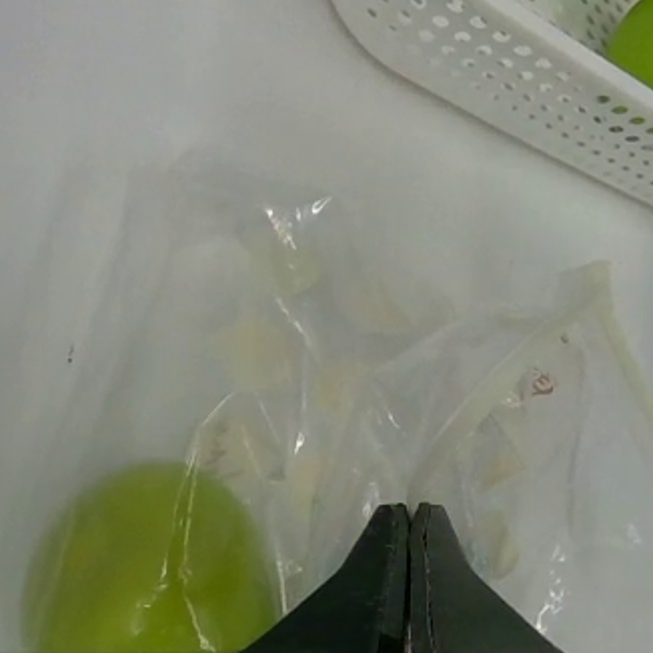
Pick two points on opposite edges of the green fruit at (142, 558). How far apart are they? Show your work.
Real span ≈ 8.1 cm
Edge pixels: (35, 558), (263, 558)
Span in pixels = 263 - 35 = 228 px
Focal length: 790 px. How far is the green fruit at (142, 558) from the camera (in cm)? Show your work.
Depth = focal length · real span / span in pixels = 790 · 8.1 / 228 = 28.1 cm
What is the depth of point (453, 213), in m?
0.368
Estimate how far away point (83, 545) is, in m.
0.254
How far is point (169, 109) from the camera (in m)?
0.295
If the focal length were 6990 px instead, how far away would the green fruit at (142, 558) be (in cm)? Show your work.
Depth = focal length · real span / span in pixels = 6990 · 8.1 / 228 = 248.3 cm
